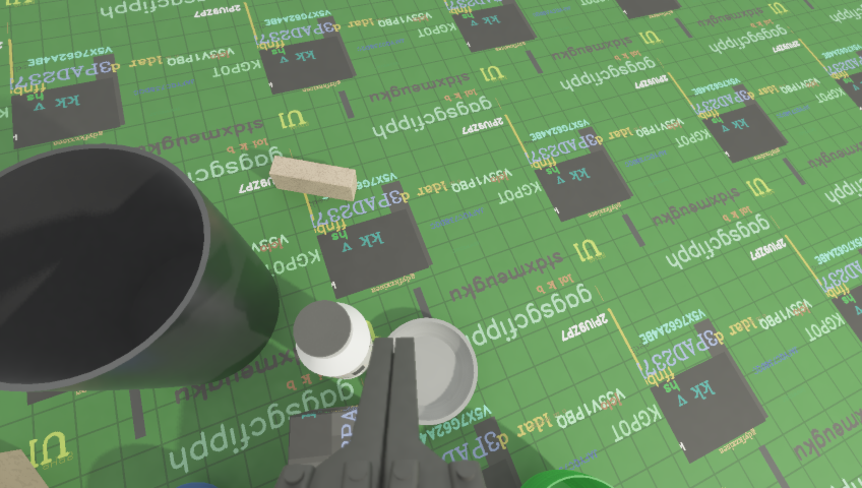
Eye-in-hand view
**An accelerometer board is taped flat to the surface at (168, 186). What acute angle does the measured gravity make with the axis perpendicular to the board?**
~90°

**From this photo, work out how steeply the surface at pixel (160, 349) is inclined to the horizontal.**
~90°

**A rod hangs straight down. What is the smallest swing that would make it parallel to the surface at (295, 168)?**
~90°

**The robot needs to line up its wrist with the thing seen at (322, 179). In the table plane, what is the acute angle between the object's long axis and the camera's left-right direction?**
~8°

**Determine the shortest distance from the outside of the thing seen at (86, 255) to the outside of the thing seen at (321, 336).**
~4.0 cm

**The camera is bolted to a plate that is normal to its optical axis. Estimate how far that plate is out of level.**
~22°

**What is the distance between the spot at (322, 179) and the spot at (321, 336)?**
~19.5 cm

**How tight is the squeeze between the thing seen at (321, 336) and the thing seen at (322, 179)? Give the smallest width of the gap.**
~12.3 cm

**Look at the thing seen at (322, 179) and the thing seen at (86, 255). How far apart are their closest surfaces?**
~6.9 cm

